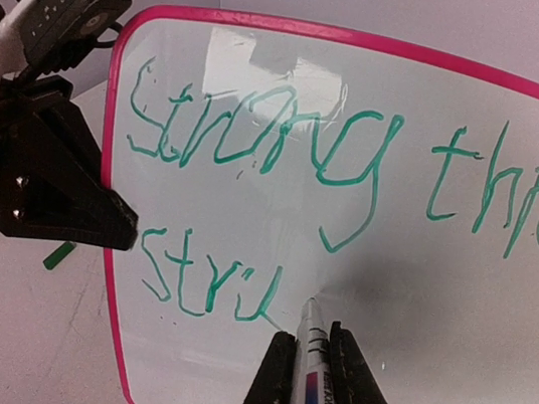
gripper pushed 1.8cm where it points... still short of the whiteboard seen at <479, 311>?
yes

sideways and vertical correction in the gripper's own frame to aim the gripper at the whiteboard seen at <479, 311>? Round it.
right by 8cm; down by 3cm

